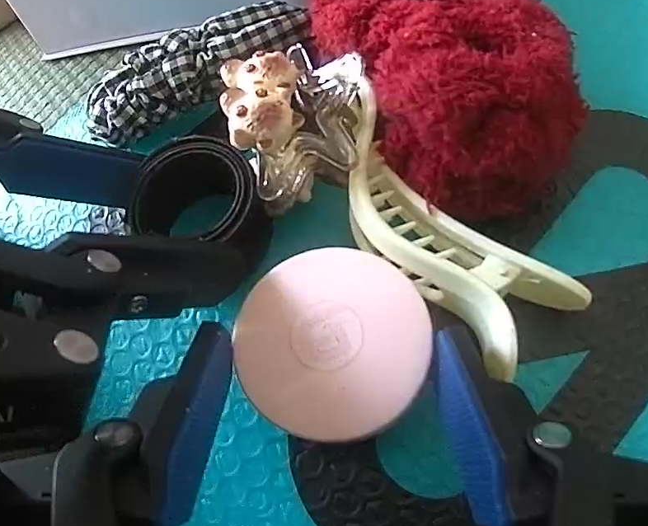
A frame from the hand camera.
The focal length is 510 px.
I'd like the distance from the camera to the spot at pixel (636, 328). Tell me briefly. It's roughly 129 mm from the lens.
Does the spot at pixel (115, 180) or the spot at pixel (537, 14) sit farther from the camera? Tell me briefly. Looks like the spot at pixel (115, 180).
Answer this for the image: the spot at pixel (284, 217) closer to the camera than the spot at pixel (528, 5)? nope
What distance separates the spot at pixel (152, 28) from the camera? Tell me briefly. I'd say 205 mm.
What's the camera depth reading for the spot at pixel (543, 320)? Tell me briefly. About 136 mm.
